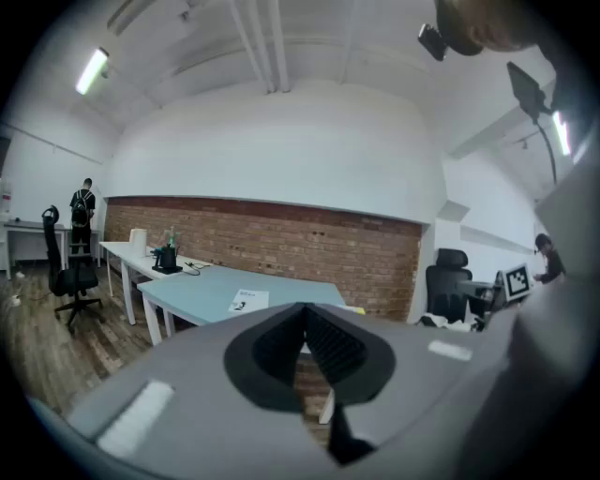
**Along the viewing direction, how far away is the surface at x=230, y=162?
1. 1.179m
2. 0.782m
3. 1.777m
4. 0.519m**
1.

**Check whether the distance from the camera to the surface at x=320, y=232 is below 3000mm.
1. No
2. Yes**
2.

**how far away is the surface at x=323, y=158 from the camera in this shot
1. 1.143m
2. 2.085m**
1.

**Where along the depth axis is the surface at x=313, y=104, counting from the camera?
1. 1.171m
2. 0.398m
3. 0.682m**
1.

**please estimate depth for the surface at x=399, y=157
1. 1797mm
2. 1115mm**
2.

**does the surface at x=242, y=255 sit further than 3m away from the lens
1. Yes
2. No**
2.

